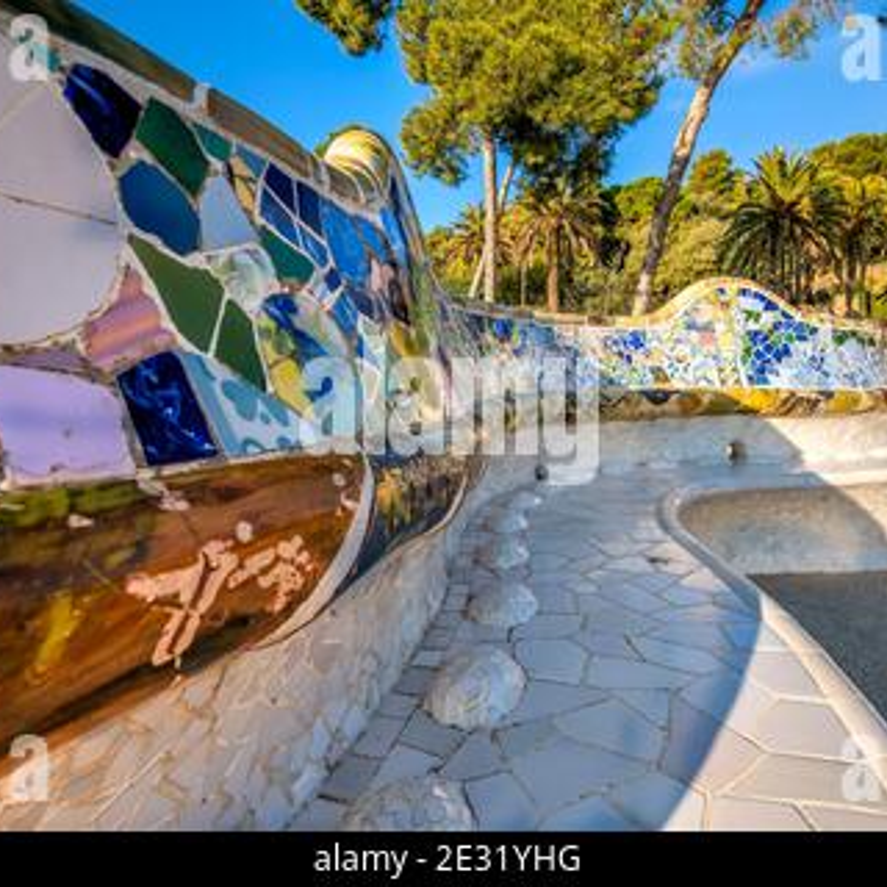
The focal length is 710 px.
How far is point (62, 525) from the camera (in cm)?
41.7
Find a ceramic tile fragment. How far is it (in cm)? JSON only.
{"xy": [54, 425], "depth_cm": 43.5}
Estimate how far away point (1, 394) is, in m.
0.423
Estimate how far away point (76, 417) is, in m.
0.442
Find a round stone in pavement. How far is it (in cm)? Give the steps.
Pixel: (411, 808)
Endpoints: (345, 816), (469, 805)
Apparent size = sqrt((469 - 345)**2 + (816 - 805)**2) = 124 px
Actual size ~ 11.5 cm
Depth = focal length * actual size / apparent size = 710 * 11.5 / 124 = 65.8 cm
